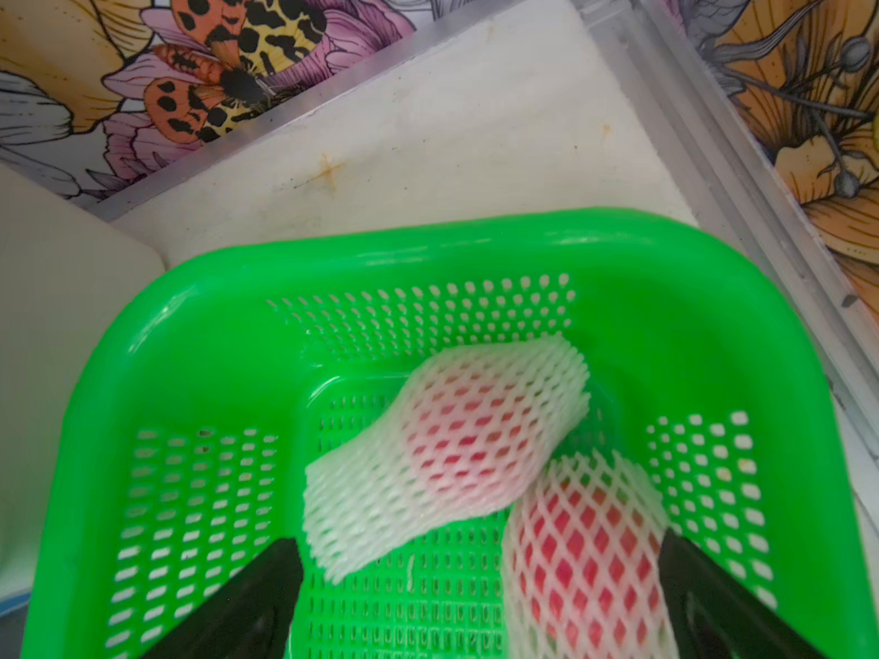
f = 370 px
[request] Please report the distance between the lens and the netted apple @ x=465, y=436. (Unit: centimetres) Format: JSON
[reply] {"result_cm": 14.6}
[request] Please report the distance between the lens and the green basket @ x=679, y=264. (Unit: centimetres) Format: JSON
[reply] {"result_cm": 12.6}
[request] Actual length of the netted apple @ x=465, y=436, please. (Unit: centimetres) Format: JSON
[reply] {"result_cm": 13.6}
